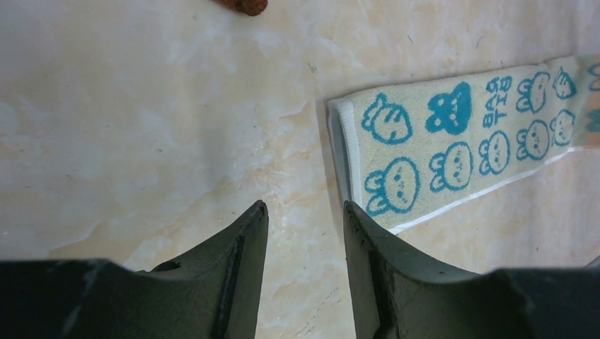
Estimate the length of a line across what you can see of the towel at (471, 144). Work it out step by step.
Physical size ≈ 12.8 cm
Edge pixels: (461, 76), (480, 195)
Size in pixels = √((480 - 461)² + (195 - 76)²) = 121 px
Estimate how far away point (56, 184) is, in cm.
15.4
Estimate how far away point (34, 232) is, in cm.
15.1
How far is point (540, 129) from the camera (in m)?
0.39
